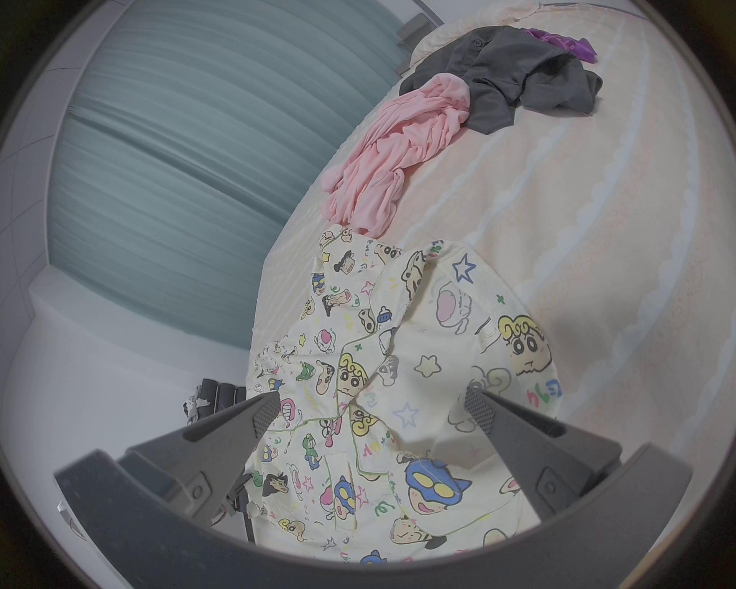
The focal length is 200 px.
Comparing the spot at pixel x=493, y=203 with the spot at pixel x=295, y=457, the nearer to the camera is the spot at pixel x=493, y=203.
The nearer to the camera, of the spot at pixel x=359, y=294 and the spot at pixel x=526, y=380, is the spot at pixel x=526, y=380.
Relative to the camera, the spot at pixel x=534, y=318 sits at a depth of 11 cm.
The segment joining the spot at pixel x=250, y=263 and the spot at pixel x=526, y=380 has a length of 180 cm.
